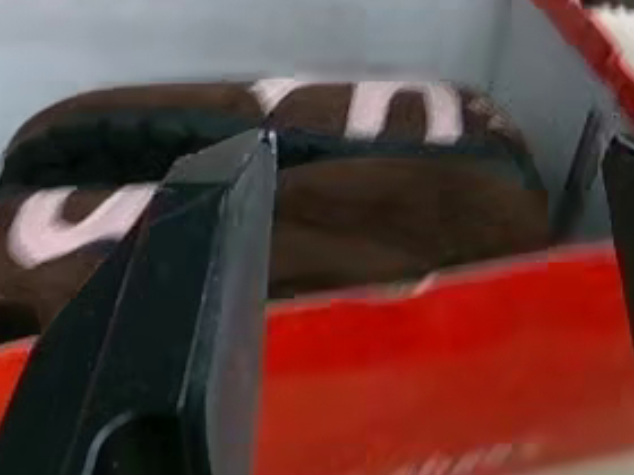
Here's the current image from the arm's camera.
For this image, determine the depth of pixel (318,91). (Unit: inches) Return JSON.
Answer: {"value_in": 9.5}
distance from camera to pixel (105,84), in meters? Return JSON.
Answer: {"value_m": 0.274}
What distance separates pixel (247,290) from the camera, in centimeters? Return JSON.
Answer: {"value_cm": 8.4}
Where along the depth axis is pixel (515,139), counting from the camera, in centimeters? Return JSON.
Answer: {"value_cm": 23.2}
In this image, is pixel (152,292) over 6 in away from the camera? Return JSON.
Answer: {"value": false}
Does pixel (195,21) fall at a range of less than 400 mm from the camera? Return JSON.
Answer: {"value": true}
